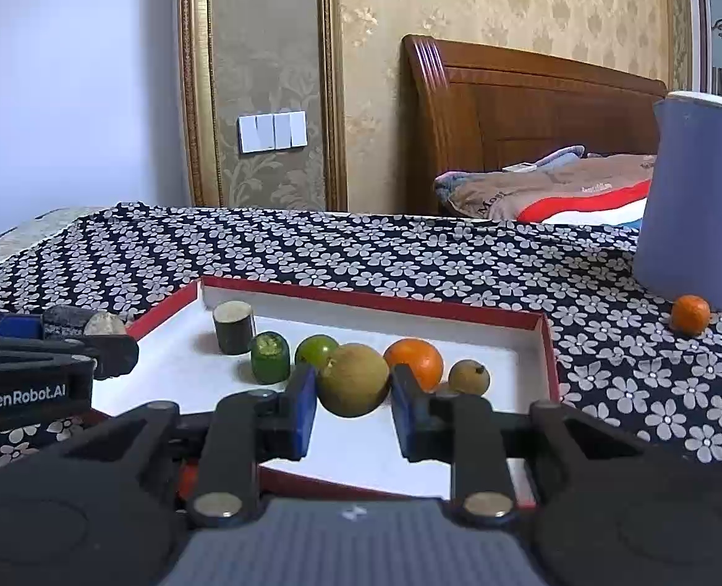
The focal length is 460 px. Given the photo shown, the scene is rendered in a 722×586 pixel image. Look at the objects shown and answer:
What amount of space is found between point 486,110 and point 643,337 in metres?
1.13

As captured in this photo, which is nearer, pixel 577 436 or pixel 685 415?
pixel 577 436

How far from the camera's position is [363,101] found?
1.21m

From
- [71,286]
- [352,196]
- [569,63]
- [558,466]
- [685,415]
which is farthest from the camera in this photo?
[569,63]

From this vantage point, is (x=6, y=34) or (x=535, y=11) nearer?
(x=6, y=34)

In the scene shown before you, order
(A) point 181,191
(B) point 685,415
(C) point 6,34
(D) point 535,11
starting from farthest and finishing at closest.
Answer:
(D) point 535,11
(A) point 181,191
(C) point 6,34
(B) point 685,415

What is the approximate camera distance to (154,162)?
103.5 cm

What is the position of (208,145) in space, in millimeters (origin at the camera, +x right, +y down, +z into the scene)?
(-356, -340, 993)

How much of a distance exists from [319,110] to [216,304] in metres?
0.84

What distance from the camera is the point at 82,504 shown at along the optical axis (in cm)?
5.1

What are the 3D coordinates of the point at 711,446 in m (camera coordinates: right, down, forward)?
(0.245, 0.113, 0.241)

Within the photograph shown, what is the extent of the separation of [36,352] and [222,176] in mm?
1005

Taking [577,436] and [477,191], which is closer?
[577,436]

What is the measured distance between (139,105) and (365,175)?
0.65m

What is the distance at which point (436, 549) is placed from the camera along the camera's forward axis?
2.01 inches

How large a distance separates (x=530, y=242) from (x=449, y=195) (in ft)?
2.18

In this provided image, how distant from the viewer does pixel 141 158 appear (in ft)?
3.33

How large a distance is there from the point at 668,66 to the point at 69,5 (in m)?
2.85

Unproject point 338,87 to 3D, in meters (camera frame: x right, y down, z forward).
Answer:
(-0.057, -0.526, 1.103)

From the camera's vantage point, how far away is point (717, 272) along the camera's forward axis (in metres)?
0.40

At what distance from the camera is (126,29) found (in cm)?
86.6

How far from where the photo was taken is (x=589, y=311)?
42.5 centimetres

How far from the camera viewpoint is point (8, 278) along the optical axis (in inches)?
20.18
